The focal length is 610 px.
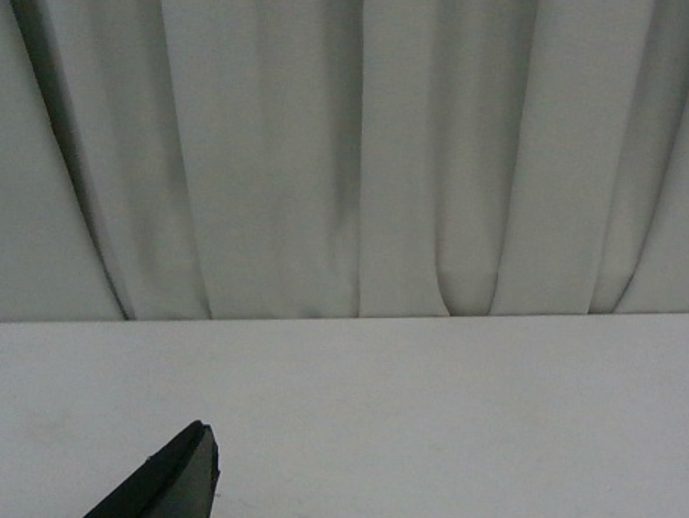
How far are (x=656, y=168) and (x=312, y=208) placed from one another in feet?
0.987

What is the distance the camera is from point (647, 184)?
516mm

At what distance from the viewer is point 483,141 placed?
19.82 inches

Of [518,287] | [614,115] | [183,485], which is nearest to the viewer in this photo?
[183,485]

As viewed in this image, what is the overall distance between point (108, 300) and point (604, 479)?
1.555 ft

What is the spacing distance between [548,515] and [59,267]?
47.7cm

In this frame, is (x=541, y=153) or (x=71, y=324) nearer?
(x=541, y=153)

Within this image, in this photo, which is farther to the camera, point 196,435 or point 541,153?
point 541,153

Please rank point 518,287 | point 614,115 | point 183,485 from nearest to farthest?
point 183,485 → point 614,115 → point 518,287

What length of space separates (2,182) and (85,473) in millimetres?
255

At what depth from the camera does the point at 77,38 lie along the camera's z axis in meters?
0.466

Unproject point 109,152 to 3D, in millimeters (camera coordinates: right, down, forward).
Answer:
(-193, -87, 514)

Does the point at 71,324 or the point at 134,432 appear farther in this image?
the point at 71,324

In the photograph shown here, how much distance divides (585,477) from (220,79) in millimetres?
401

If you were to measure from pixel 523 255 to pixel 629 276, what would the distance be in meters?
0.117

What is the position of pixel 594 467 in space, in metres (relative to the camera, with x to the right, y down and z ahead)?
(0.185, 0.154, 0.426)

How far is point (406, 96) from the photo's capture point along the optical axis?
0.472 meters

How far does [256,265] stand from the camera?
57.1 cm

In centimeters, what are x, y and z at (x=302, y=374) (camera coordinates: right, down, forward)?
(-3.7, 10.4, 53.6)

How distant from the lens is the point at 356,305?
59.9cm

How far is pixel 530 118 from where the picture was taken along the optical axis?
0.475 m

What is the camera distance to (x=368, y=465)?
0.438 metres

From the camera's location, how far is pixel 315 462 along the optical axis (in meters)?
0.444
